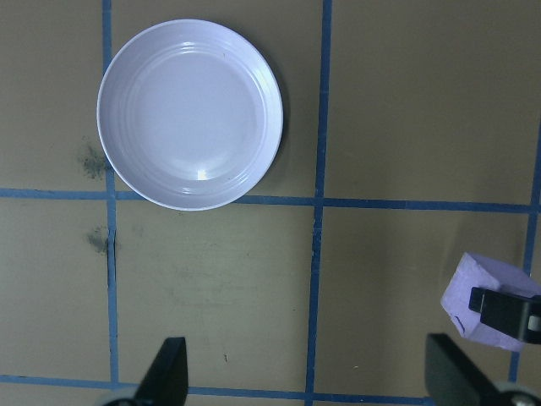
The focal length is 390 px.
[INFO] the plate breadth: 19.8 cm
[INFO] sensor-to-plate distance: 43.3 cm
[INFO] the purple block camera distance: 37.9 cm
